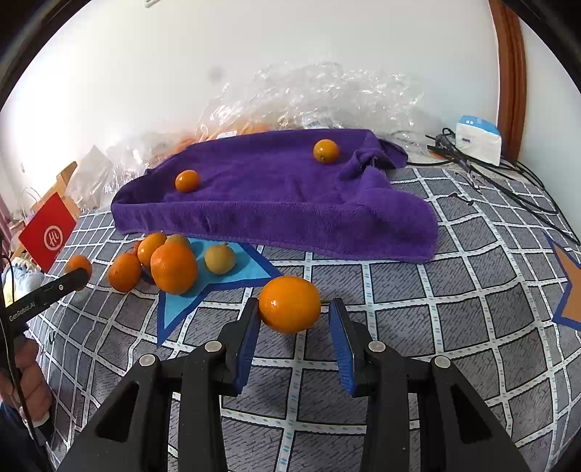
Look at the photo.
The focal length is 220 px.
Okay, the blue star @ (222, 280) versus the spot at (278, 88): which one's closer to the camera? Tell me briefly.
Should be the blue star @ (222, 280).
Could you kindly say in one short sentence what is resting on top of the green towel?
The towel is actually purple, and two small orange fruits are resting on it.
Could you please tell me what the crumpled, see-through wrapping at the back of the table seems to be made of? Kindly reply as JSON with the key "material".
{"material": "plastic"}
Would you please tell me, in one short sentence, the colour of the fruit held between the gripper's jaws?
The fruit between the jaws is orange.
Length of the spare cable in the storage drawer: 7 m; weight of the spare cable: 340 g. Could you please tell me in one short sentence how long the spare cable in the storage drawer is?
The spare cable in the storage drawer is 7 m long.
